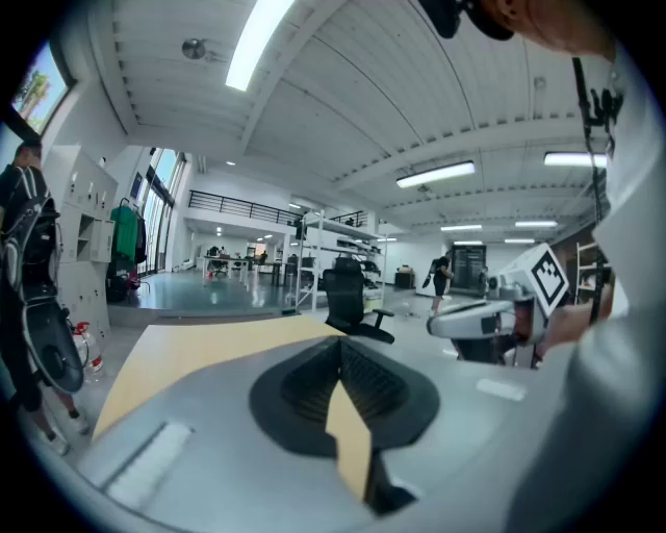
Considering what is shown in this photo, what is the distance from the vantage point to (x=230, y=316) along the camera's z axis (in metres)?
2.062

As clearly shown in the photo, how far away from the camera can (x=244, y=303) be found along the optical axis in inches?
97.99

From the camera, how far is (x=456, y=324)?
0.457ft

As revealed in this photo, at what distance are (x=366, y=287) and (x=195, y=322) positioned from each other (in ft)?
9.855

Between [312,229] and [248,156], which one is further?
[312,229]

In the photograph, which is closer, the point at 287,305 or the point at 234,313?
the point at 234,313

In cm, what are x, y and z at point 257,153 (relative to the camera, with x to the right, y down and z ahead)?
(-117.6, -168.2, 201.4)

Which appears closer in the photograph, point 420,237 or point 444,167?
point 444,167

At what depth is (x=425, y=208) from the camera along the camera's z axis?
3503 mm

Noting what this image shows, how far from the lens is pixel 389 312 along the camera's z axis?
4.461ft

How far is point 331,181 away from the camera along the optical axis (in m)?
2.915

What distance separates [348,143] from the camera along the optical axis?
1.829 metres

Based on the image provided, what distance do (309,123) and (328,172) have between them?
112.8 centimetres

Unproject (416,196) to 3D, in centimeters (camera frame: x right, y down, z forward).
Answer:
(183.2, -144.6, 307.6)

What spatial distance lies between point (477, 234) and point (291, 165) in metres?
5.938

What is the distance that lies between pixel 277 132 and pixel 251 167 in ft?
2.423

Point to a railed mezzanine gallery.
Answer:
[240, 205]

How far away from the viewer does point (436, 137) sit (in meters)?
1.415
